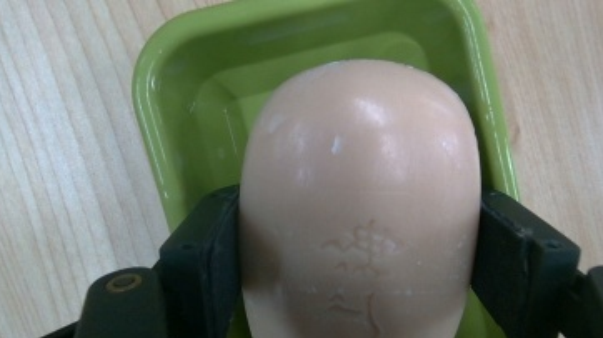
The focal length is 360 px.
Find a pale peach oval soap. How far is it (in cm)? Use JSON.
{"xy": [360, 183], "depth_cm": 7.2}
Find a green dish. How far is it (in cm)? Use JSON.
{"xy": [225, 50], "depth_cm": 10.0}
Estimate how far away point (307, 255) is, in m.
0.077
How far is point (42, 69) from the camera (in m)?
0.122
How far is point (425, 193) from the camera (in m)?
0.074
